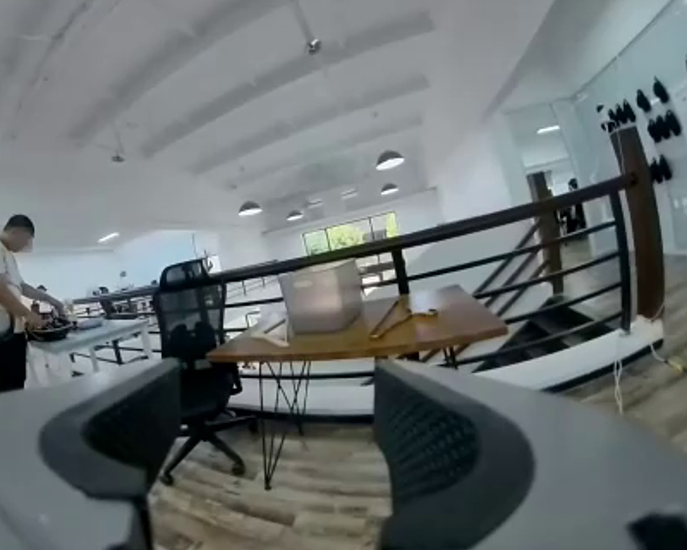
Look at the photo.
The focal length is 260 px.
Euclidean distance the spot at pixel (268, 85) to the spot at pixel (141, 138) (m): 2.61
the spot at pixel (425, 57) compared to the spot at pixel (217, 375), nearer: spot at pixel (217, 375)
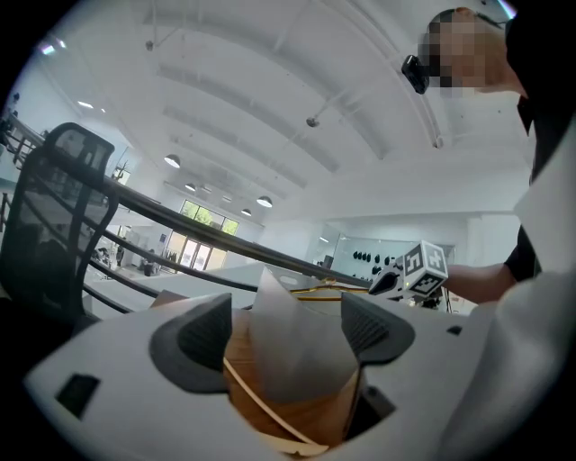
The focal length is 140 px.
Euclidean distance the spot at pixel (284, 309) to the spot at pixel (175, 238) (m): 8.09
the spot at pixel (337, 185) compared to the spot at pixel (382, 188), nearer: spot at pixel (382, 188)
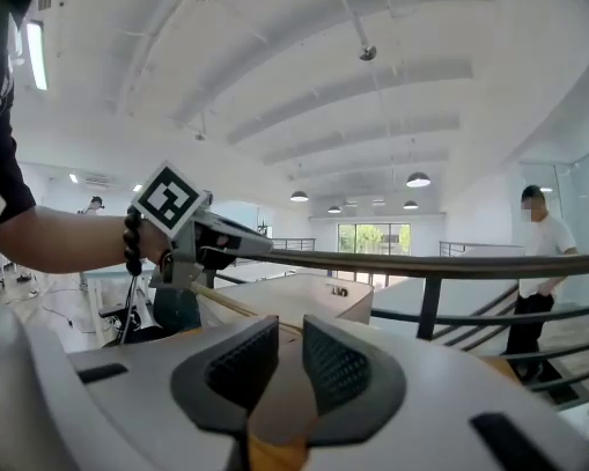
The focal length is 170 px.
Euclidean distance the spot at pixel (238, 161) to the spot at pixel (169, 152) (m): 2.00
the spot at pixel (154, 215) compared to the spot at pixel (190, 323), nearer: spot at pixel (154, 215)
